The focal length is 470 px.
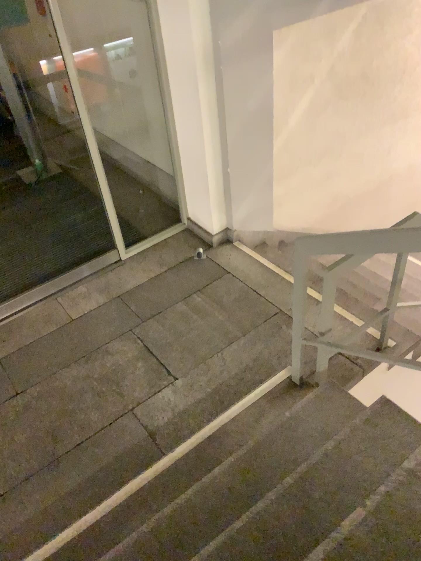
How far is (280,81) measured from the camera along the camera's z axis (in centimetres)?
340

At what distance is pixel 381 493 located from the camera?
5.08ft

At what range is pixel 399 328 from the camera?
103 inches

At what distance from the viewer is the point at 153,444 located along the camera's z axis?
8.08 ft

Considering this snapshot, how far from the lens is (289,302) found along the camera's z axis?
10.2ft

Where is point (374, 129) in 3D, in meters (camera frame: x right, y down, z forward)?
(1.57, -1.38, 4.43)

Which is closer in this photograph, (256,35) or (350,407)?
(350,407)

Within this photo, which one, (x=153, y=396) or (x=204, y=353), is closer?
(x=153, y=396)

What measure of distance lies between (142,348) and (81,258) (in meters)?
1.21

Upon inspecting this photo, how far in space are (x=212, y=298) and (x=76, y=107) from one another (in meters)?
1.53

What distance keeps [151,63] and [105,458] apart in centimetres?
275

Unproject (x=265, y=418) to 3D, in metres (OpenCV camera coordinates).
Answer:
(0.28, 0.71, 2.30)

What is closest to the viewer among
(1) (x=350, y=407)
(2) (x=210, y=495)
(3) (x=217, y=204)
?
(2) (x=210, y=495)

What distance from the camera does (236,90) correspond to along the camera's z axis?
3170mm

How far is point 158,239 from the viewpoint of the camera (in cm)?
387

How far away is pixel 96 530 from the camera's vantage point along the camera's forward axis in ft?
6.61

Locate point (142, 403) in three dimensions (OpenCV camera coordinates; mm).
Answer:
(-386, 742, 2688)

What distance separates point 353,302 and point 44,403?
212 cm

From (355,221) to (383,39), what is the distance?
170cm

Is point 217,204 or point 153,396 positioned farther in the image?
point 217,204

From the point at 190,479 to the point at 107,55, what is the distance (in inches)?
140

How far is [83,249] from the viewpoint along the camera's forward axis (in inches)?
155

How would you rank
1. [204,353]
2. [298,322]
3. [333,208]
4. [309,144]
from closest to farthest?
1. [298,322]
2. [204,353]
3. [309,144]
4. [333,208]
